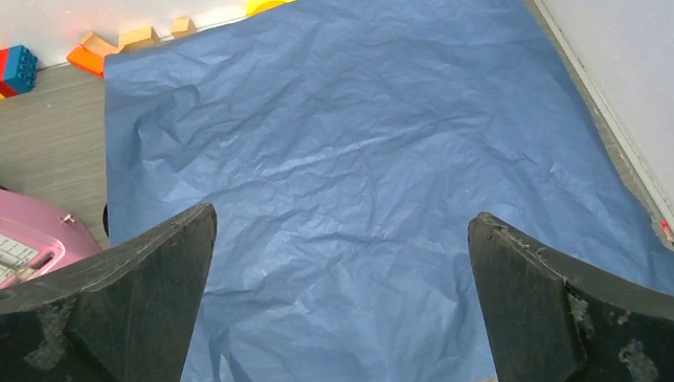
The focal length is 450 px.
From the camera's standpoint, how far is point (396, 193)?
0.48 meters

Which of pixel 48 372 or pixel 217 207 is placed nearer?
pixel 48 372

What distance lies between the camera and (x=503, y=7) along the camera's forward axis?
1.866ft

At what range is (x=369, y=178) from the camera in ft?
1.63

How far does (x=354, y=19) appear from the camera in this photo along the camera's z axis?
611mm

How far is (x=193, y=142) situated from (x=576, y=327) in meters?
0.52

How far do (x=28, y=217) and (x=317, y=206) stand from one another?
0.924 ft

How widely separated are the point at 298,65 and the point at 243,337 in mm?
344

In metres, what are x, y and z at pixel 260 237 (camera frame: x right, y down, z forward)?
(-0.082, 0.049, 0.490)

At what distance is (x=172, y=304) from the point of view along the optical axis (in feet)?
0.39

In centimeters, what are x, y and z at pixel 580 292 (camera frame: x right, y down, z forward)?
(4.4, 1.8, 8.1)

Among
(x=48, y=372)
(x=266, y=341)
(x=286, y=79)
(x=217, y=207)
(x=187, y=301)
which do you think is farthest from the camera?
(x=286, y=79)

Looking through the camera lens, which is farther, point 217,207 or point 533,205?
point 217,207

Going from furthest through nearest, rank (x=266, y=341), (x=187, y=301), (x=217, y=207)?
(x=217, y=207), (x=266, y=341), (x=187, y=301)

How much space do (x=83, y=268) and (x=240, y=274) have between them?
38.5 cm

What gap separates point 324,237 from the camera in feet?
1.57

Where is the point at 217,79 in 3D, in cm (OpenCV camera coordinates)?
(-15.9, -14.9, 59.8)

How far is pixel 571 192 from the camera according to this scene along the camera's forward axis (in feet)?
1.49

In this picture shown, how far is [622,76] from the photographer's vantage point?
48.9 centimetres

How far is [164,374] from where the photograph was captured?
116 mm

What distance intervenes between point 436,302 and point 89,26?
23.77 inches

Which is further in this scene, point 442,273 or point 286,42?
point 286,42
